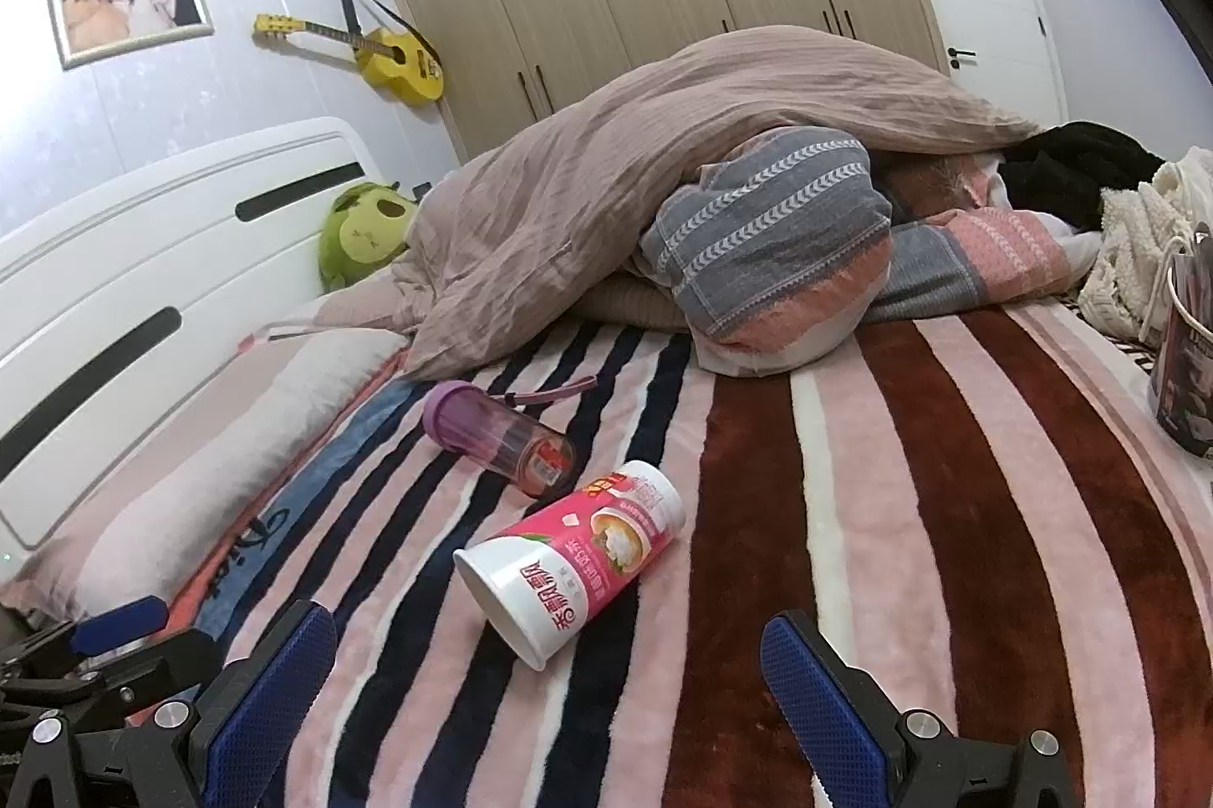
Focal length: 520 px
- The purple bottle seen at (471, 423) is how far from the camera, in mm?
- approximately 469 mm
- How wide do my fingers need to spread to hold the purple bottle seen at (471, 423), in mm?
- approximately 55 mm
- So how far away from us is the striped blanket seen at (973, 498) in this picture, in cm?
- approximately 24.1 cm
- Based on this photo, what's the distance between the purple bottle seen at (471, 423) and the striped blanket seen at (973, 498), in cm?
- approximately 41.2 cm
